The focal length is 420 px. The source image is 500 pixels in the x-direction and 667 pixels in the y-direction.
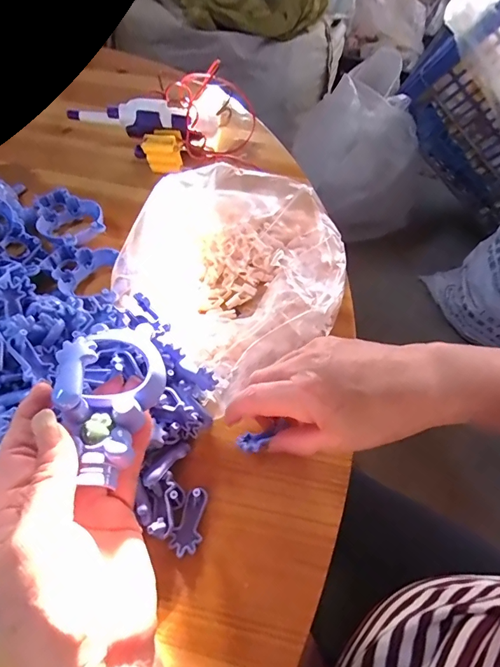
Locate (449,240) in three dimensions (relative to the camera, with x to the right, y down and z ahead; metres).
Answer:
(0.657, -0.307, 1.368)

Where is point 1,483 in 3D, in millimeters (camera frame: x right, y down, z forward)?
(-120, 72, 201)

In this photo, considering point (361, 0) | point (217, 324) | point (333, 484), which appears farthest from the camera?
point (361, 0)

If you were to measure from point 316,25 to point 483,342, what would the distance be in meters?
0.985

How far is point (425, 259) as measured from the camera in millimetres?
1410

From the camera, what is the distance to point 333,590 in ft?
1.563

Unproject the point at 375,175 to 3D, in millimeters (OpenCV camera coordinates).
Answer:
(392, -493, 1301)

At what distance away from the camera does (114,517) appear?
0.702ft

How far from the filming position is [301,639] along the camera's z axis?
0.776ft

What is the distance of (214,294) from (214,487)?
164mm

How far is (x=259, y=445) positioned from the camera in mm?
283

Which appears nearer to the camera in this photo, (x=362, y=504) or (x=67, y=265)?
(x=67, y=265)

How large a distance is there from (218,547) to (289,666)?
0.072 meters

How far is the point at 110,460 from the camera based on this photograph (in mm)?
208

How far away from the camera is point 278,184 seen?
39.1cm

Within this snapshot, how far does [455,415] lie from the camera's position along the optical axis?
24.4 cm

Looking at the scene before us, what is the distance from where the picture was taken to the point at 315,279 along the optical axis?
14.26 inches

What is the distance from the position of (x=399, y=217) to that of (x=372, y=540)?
3.779ft

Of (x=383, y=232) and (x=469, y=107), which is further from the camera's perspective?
(x=383, y=232)

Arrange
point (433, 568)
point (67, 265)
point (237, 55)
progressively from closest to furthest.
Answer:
point (67, 265) → point (433, 568) → point (237, 55)

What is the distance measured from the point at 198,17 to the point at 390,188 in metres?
0.721

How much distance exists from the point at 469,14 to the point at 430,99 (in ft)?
0.690

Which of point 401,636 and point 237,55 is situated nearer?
point 401,636
